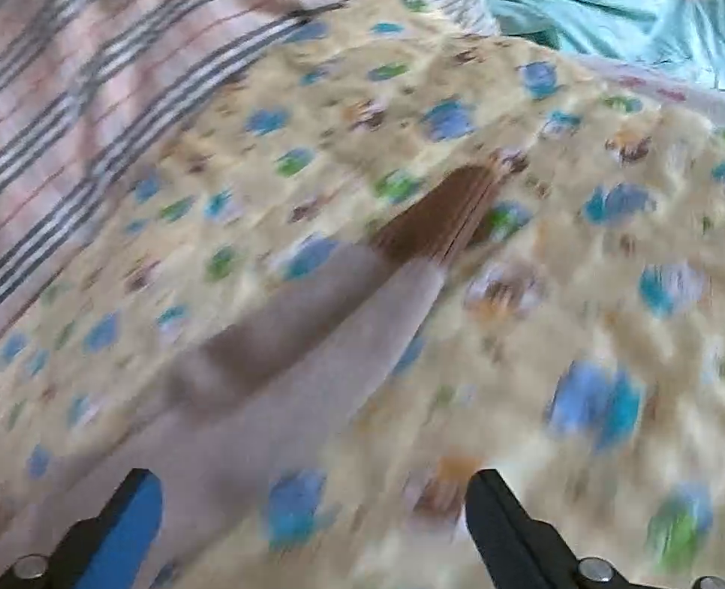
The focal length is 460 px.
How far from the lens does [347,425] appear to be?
204 mm

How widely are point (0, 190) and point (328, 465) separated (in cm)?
37.4

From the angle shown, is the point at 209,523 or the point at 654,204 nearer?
the point at 209,523

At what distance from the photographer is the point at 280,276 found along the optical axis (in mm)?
273

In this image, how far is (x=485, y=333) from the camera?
8.36 inches

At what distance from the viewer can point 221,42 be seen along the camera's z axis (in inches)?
14.21

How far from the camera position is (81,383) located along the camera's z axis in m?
0.280

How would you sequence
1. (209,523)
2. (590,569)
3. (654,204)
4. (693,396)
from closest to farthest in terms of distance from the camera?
(590,569), (693,396), (209,523), (654,204)

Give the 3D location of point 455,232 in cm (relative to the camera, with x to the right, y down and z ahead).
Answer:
(5.1, -3.4, 24.6)

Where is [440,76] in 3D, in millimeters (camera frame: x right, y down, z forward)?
(63, -170, 330)

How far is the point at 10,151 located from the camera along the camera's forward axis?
1.010ft

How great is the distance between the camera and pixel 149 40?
1.095 feet

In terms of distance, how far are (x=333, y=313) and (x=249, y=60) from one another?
0.277 m

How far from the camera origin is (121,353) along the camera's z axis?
27.8 centimetres

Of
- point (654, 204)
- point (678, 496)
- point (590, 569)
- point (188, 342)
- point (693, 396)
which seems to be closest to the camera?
point (590, 569)

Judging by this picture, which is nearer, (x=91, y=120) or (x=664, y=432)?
(x=664, y=432)

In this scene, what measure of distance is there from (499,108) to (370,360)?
210 mm

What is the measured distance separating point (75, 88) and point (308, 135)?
216mm

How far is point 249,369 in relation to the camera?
0.779 feet

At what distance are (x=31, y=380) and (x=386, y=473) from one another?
0.315 m

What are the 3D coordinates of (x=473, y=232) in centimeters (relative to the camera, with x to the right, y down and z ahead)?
(6.2, -3.5, 25.0)

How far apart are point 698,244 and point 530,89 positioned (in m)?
0.172

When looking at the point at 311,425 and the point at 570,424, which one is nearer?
the point at 570,424
